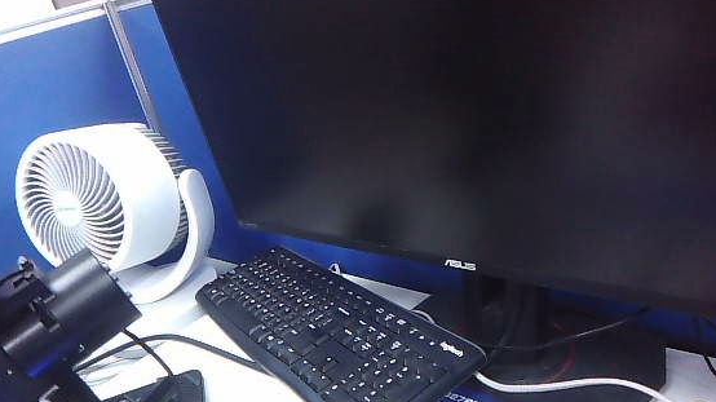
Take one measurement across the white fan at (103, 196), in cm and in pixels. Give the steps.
True size ≈ 26.5 cm
Endpoints: (22, 156), (207, 248)
Size in pixels = sqrt((207 - 22)^2 + (248 - 156)^2) = 207 px
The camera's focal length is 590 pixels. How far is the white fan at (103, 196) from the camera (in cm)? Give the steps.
Depth = focal length * true size / size in pixels = 590 * 26.5 / 207 = 75.5 cm
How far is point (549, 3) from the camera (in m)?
0.33
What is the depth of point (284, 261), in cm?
83.1
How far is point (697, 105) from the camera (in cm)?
31.3
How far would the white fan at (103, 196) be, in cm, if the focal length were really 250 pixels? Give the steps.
Depth = focal length * true size / size in pixels = 250 * 26.5 / 207 = 32.0 cm
